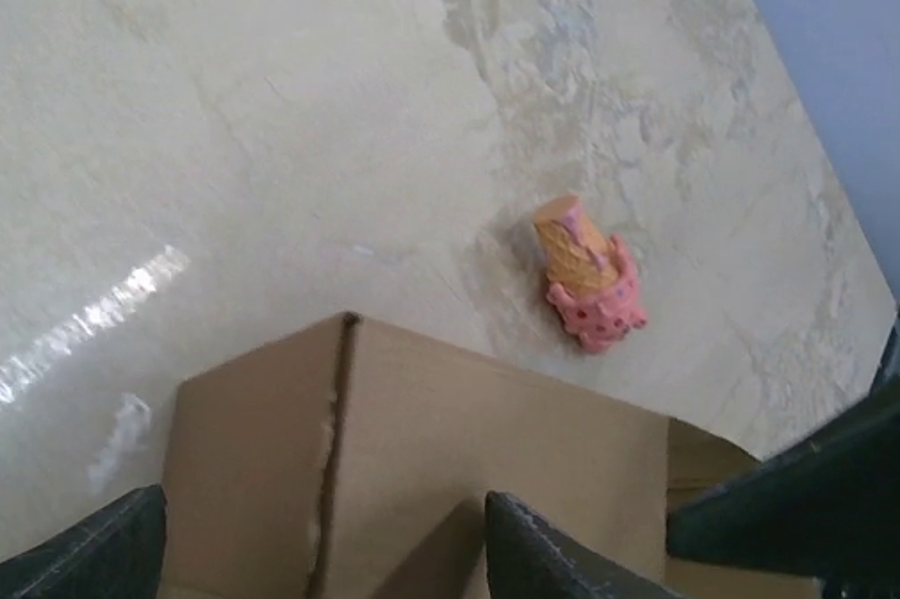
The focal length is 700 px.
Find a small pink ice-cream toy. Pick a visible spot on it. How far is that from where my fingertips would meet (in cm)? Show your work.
Where the fingertips would meet: at (322, 504), depth ≈ 14.8 cm
Small pink ice-cream toy: at (592, 275), depth ≈ 29.7 cm
Ahead = object depth - fingertip depth = 29.7 - 14.8 = 14.9 cm
Right of the fingertips ≈ 10.7 cm
Down from the fingertips ≈ -7.3 cm
Total distance = sqrt(ahead^2 + right^2 + down^2) = sqrt(14.9^2 + 10.7^2 + (-7.3)^2) = 19.7 cm
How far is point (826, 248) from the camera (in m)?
0.502
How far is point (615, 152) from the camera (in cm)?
37.3
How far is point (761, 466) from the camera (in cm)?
18.3
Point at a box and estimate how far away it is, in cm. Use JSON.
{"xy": [335, 455], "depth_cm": 13.5}
